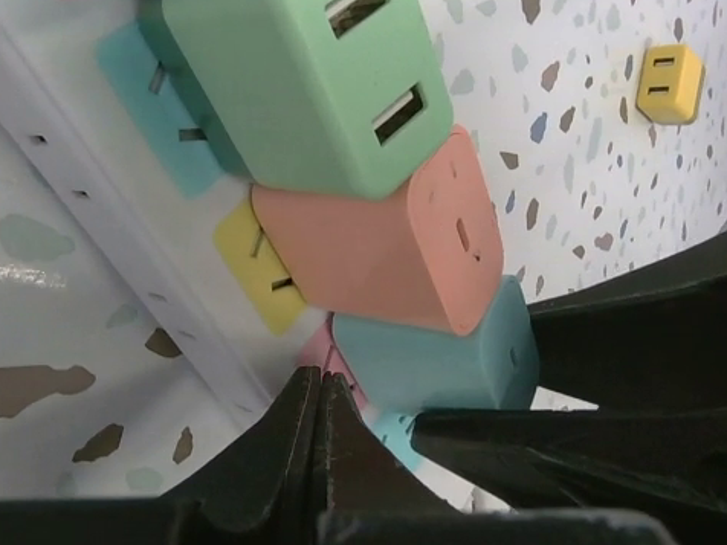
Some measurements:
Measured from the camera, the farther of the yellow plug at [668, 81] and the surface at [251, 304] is the yellow plug at [668, 81].
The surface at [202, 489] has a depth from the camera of 8 cm.
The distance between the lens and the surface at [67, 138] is 10 cm.
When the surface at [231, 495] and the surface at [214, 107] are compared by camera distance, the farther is the surface at [214, 107].
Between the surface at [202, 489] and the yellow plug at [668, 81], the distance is 39 cm.
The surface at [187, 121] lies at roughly 11 cm from the camera.
